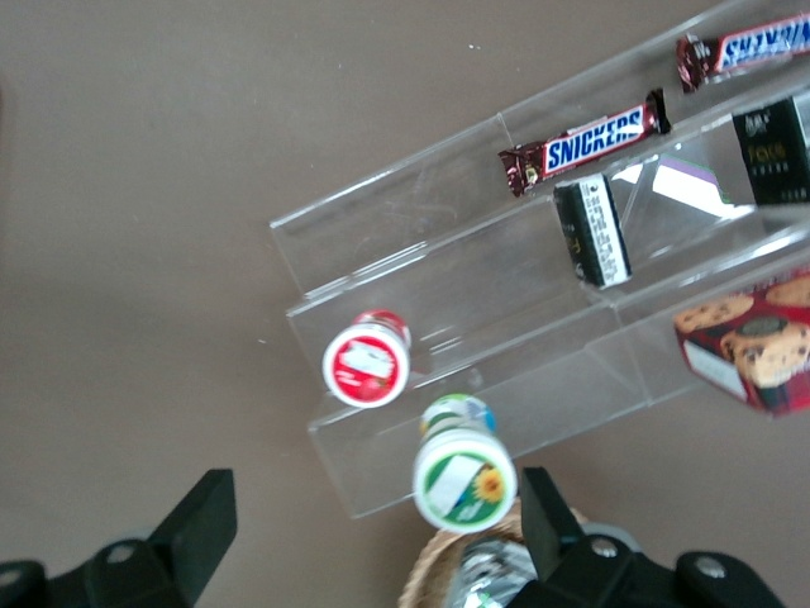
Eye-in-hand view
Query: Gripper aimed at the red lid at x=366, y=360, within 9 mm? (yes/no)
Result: No.
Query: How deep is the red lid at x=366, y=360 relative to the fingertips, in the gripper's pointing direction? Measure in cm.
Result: Approx. 16 cm.
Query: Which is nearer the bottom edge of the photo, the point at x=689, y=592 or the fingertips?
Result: The point at x=689, y=592.
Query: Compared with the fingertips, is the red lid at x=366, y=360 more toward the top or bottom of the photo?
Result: Top.
